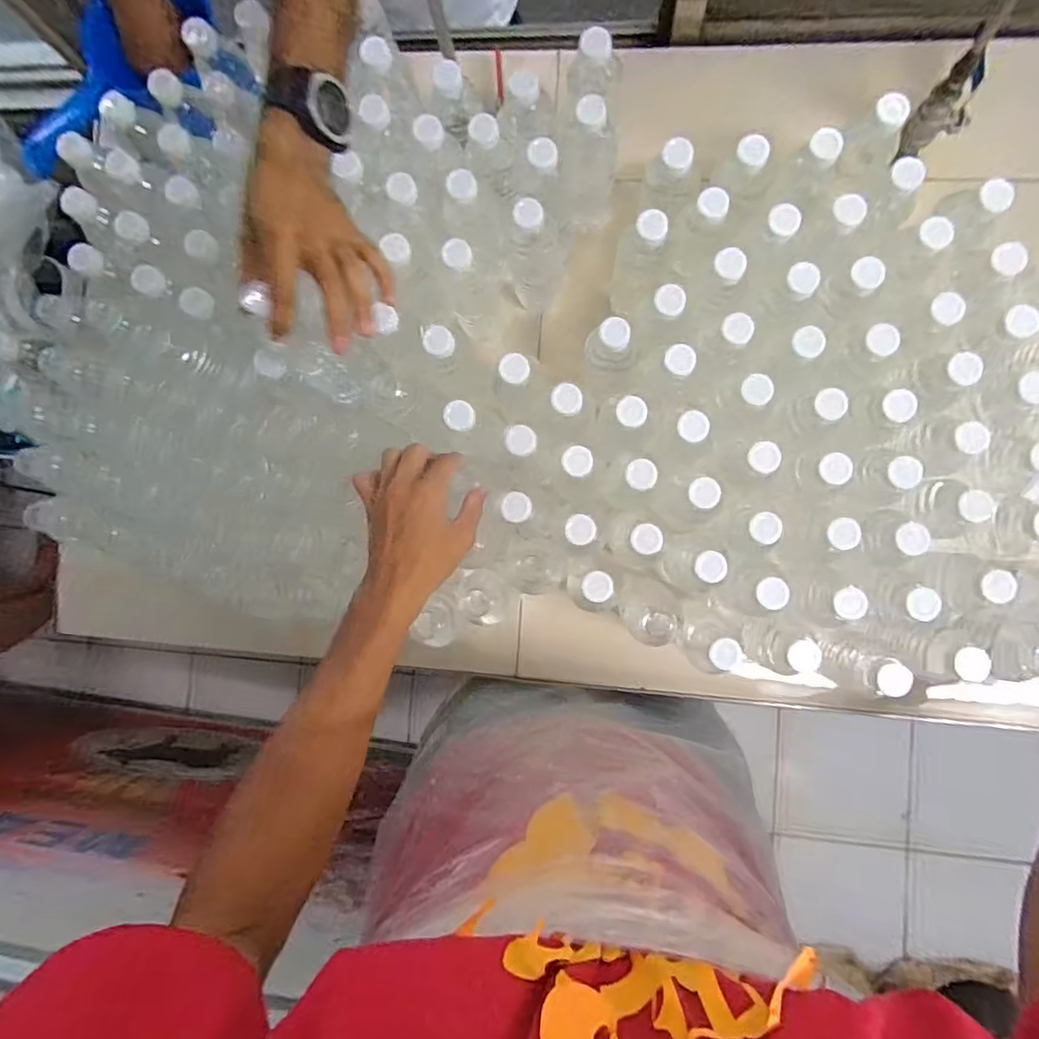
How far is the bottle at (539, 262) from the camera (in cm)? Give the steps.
Edge pixels: (538, 199), (533, 313)
Real size ≈ 11.8 cm
Size in the image = √((538 − 533)² + (313 − 199)²) = 114 px
Focal length ≈ 580 px
Depth = focal length × real size / size in the image = 580 × 11.8 / 114 = 60.0 cm
